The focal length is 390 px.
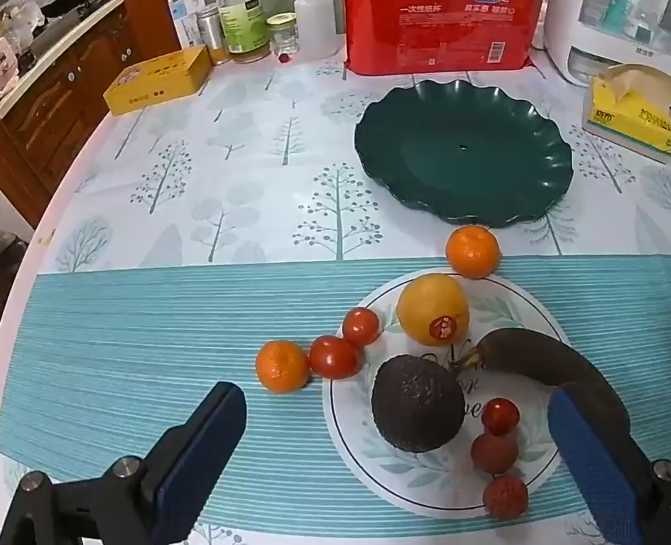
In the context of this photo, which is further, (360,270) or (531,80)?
(531,80)

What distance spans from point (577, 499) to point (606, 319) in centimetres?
16.1

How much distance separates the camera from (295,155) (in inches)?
17.11

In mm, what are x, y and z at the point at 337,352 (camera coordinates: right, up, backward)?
(1, -58, -276)

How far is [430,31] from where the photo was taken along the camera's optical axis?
0.44 meters

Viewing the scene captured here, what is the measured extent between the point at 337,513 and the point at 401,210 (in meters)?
0.28

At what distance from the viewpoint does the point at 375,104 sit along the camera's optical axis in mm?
432

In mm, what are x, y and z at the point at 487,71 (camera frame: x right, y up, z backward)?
(225, 316, -508)

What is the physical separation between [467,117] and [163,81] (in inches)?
18.68

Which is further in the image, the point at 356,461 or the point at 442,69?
the point at 442,69

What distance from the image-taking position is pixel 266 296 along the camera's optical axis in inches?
13.30

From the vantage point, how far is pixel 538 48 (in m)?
0.55

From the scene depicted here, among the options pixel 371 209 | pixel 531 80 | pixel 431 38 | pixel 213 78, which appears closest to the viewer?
pixel 371 209

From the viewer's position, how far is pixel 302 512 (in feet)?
0.78

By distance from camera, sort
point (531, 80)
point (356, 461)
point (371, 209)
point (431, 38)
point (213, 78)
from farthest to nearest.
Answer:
point (213, 78)
point (531, 80)
point (431, 38)
point (371, 209)
point (356, 461)

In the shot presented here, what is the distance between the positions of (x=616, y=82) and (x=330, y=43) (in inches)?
17.17

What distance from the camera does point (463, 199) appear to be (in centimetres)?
36.2

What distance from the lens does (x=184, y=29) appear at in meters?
0.58

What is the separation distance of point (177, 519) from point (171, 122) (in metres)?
0.57

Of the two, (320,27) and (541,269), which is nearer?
(541,269)

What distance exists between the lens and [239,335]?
0.32 metres

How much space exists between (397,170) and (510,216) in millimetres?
126

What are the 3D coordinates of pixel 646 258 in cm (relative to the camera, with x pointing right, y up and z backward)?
(31.9, 1.7, -30.6)
